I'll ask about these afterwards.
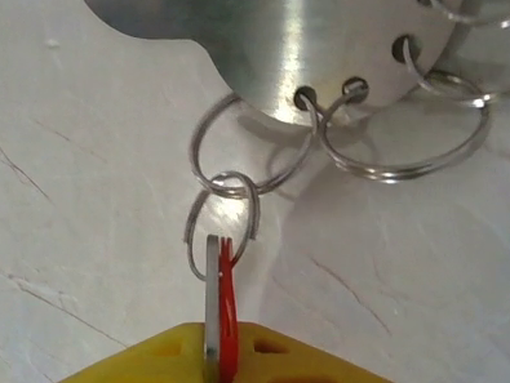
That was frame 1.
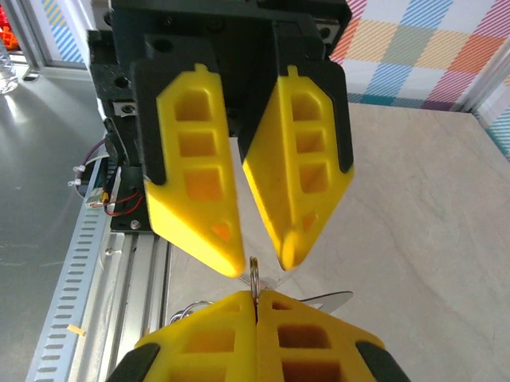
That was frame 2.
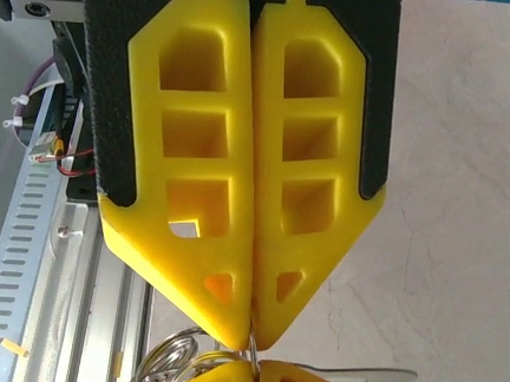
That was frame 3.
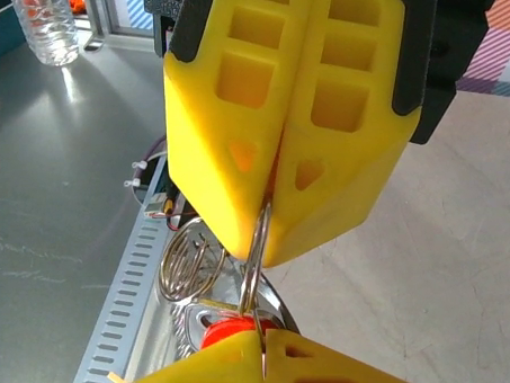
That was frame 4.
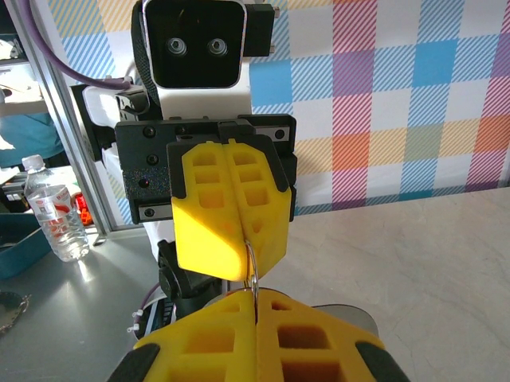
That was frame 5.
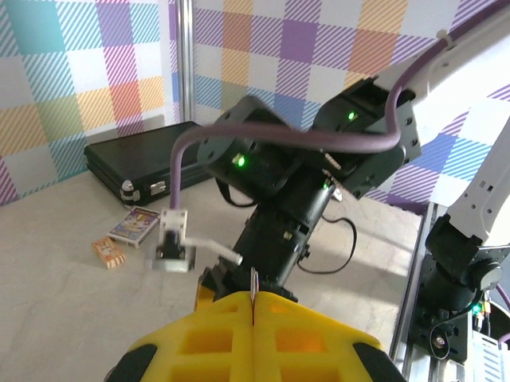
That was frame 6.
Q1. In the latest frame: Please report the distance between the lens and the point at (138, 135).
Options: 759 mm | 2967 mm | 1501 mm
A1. 759 mm

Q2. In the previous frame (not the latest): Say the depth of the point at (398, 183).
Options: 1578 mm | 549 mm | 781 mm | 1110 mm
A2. 781 mm

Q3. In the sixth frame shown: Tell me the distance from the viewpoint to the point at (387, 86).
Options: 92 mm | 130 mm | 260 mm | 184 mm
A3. 260 mm

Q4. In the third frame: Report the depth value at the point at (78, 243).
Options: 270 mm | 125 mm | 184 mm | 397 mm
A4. 397 mm

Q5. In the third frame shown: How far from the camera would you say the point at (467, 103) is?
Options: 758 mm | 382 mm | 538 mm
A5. 538 mm

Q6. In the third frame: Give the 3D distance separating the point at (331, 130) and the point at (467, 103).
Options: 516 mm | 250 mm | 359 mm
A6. 516 mm

